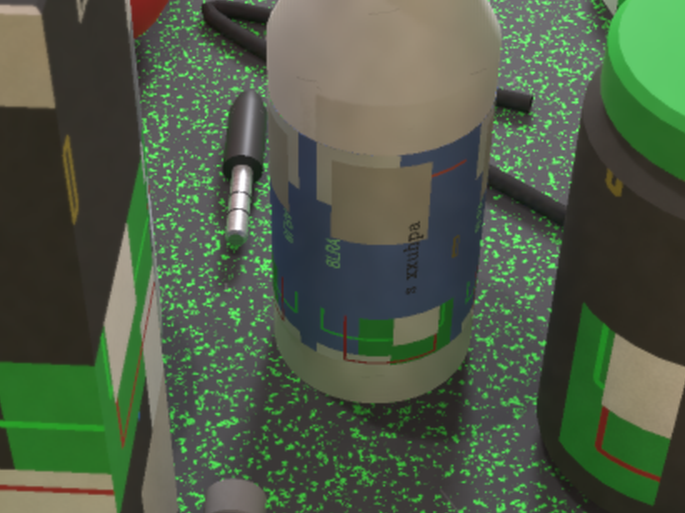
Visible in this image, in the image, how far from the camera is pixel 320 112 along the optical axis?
32.9 cm

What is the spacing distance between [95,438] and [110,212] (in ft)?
0.13

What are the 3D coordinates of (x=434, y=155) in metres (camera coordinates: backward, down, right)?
(-0.335, -0.023, 0.021)

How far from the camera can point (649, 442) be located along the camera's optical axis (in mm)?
339

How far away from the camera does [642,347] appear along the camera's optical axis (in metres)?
0.32

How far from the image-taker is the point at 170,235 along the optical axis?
43.7 centimetres

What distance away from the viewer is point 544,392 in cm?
37.1

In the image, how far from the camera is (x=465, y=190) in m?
0.35

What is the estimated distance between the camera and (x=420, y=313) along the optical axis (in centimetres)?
37.2

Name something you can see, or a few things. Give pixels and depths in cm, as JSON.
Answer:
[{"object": "bottle", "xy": [380, 125], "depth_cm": 32.6}, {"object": "plug", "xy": [244, 160], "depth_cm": 44.6}]

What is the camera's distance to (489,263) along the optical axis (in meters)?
0.43

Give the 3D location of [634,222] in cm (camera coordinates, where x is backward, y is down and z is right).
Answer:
(-30.2, -0.7, 5.9)
